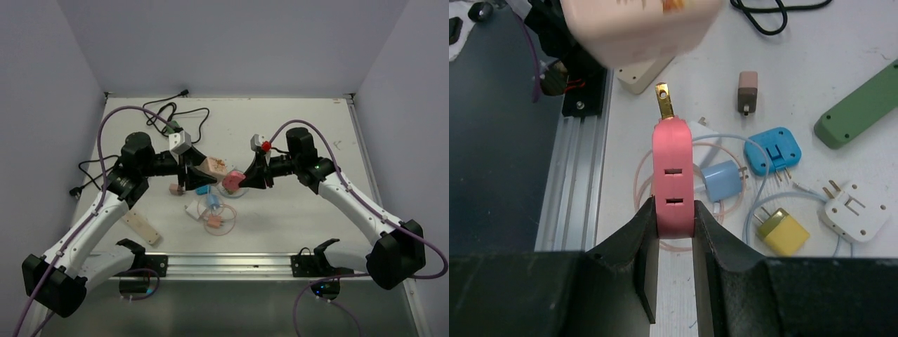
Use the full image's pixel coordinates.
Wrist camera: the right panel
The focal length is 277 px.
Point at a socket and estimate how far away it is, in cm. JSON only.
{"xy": [638, 28], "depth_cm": 9.3}
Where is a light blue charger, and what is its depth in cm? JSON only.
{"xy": [722, 179], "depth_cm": 33.3}
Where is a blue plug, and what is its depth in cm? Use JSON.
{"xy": [772, 151], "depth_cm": 36.1}
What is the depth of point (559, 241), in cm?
38.0
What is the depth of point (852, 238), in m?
0.301
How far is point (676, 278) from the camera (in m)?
0.332
